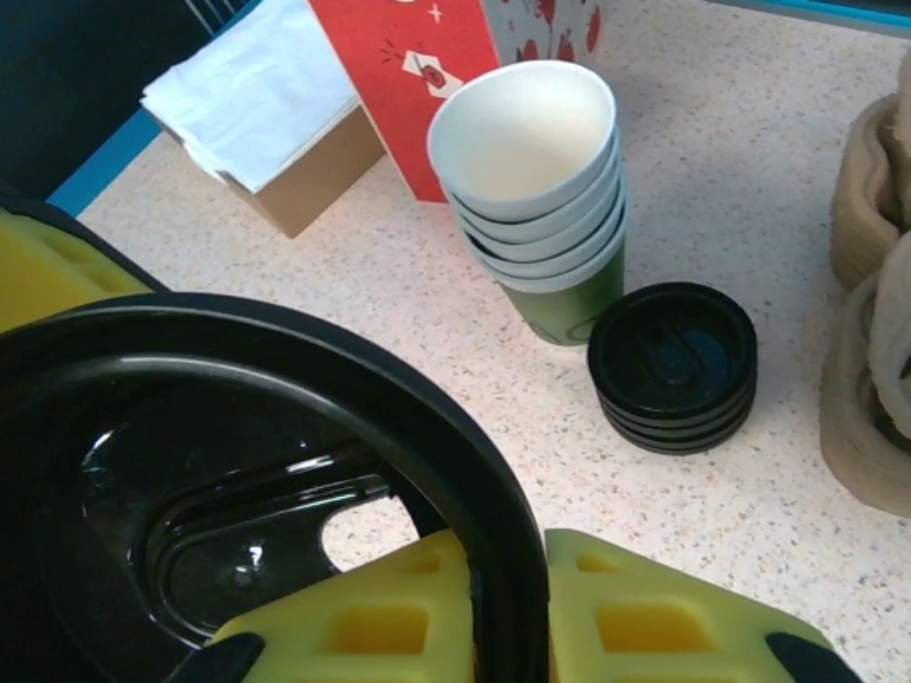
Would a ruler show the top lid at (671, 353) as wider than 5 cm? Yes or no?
Yes
